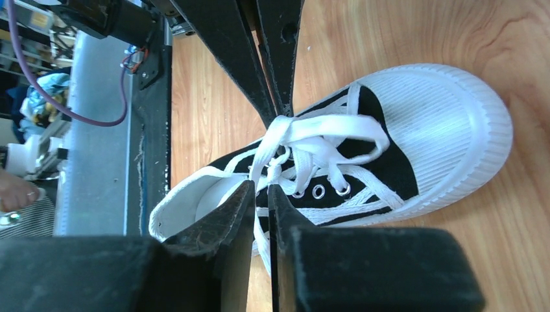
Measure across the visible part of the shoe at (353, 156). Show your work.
Physical span ≈ 23.0 cm
Edge pixels: (150, 219), (507, 110)
Span in pixels = √((507 − 150)² + (219 − 110)²) = 373 px
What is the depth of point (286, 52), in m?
0.13
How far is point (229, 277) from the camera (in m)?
0.07
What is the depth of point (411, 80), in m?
0.15
